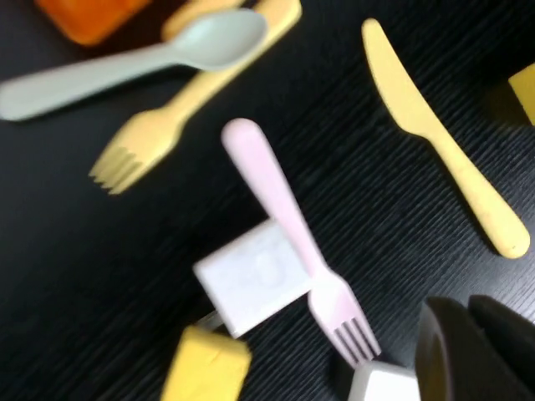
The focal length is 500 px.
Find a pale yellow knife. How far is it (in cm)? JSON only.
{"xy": [410, 109], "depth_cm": 30.7}
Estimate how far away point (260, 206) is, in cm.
29.6
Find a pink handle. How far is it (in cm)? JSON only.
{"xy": [246, 144], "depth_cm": 29.5}
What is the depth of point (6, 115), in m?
0.283
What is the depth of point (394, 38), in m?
0.310
